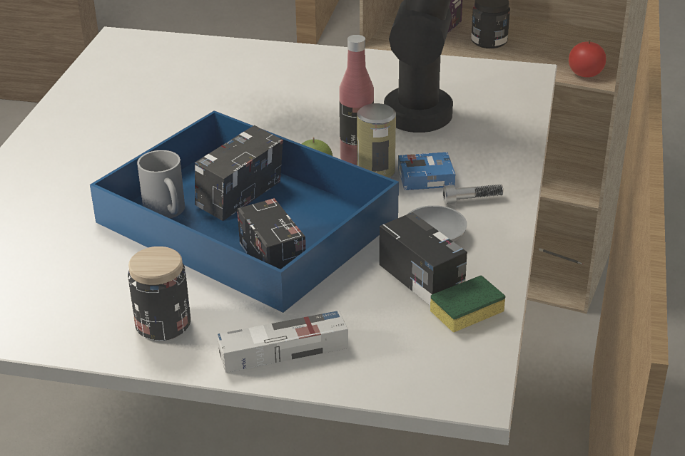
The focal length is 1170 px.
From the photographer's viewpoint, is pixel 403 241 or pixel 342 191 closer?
pixel 403 241

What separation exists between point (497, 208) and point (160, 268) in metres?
0.613

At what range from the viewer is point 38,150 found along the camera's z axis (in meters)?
2.125

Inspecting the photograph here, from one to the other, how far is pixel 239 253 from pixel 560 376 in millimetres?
1296

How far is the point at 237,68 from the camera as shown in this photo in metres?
2.383

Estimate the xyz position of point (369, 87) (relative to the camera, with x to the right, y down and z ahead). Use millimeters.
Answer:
(46, -240, 2001)

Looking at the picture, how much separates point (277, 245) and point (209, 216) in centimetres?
22.5

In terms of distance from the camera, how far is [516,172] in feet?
6.722

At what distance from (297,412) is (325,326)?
0.132 meters

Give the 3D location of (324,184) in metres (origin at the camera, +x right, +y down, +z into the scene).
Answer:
(-0.031, -0.074, 1.994)

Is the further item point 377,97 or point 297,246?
point 377,97

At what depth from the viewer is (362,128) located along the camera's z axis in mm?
1977

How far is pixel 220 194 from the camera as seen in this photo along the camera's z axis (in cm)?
189.8

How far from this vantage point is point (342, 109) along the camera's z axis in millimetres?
2025

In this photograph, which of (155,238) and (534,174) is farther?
(534,174)

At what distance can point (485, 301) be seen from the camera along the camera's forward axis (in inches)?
67.11

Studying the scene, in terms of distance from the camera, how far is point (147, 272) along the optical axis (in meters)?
1.628

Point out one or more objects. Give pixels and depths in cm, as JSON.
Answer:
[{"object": "box", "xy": [421, 256], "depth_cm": 172.2}]
